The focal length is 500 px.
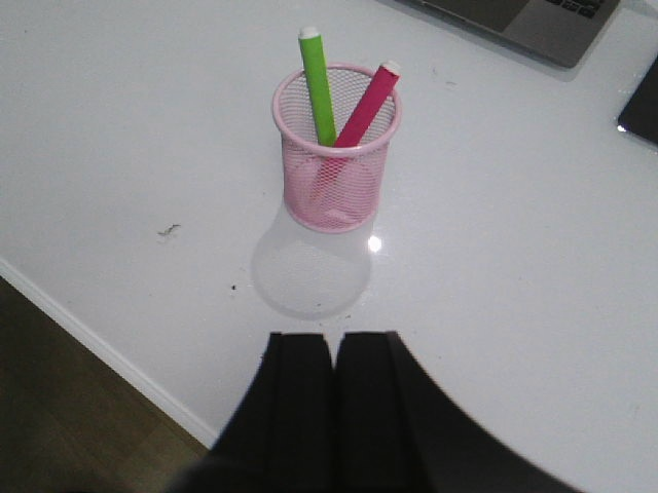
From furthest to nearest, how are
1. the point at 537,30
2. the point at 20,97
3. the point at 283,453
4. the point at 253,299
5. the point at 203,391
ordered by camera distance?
the point at 537,30
the point at 20,97
the point at 253,299
the point at 203,391
the point at 283,453

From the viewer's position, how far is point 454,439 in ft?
0.26

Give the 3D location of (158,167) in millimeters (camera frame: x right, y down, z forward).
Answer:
(-144, -58, 439)

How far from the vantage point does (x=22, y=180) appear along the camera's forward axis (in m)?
0.43

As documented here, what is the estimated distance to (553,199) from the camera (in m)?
0.43

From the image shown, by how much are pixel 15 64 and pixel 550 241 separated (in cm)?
52.6

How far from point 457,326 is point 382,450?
0.30 m

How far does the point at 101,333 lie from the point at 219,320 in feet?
0.27

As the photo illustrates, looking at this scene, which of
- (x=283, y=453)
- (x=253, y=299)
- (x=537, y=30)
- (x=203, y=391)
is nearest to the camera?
(x=283, y=453)

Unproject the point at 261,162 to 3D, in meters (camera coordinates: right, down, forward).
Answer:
(-0.057, -0.063, 0.447)

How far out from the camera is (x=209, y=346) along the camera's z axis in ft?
1.16

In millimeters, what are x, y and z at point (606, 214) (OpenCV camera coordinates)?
(235, -17, 428)

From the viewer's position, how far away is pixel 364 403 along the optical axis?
92mm

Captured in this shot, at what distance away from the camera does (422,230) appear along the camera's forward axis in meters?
0.41

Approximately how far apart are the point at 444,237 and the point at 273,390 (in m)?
0.33

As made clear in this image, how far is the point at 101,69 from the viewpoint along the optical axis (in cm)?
50.4

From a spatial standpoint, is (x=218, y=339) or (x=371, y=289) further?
(x=371, y=289)

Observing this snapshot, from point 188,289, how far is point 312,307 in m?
0.09

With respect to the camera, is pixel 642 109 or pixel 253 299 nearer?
pixel 253 299

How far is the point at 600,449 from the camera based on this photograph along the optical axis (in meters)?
0.32

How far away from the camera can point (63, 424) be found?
107.0 cm

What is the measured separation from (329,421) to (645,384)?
348mm
